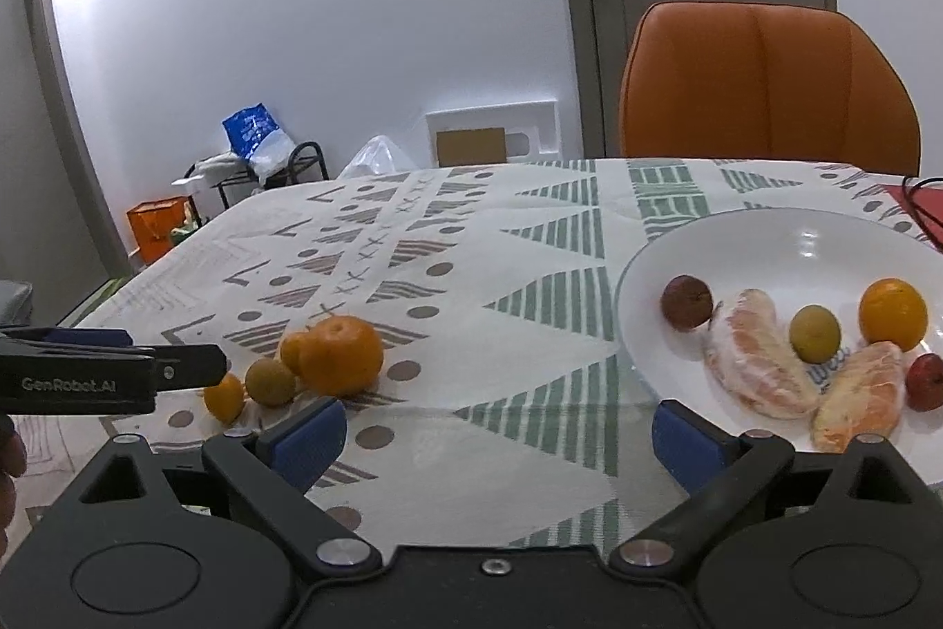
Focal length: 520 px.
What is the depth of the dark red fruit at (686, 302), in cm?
25.0
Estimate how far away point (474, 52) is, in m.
1.624
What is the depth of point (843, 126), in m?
0.627
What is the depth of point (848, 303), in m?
0.241
